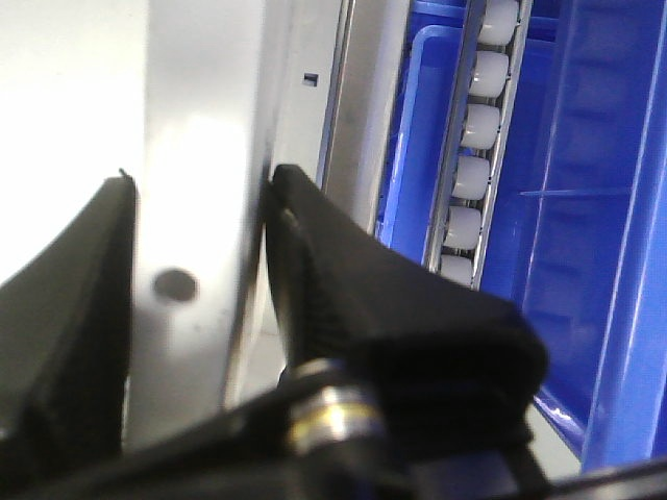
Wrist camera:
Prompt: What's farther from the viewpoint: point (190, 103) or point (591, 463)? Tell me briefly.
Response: The farther one is point (591, 463).

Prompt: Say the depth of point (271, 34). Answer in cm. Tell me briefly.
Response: I'd say 9.6cm.

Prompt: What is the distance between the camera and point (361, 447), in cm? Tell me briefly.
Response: Depth: 5.2cm.

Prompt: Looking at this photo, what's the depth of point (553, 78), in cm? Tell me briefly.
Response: Estimated at 30.1cm.

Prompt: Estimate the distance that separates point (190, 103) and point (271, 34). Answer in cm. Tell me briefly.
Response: Around 2.0cm.

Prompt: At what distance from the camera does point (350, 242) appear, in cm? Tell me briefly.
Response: Its depth is about 8.8cm.

